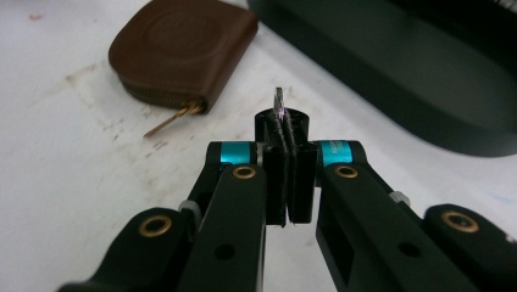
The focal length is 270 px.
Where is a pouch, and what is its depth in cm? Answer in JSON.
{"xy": [183, 51], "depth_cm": 18.4}
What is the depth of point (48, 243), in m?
0.14
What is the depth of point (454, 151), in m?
0.18
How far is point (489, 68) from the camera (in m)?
0.23
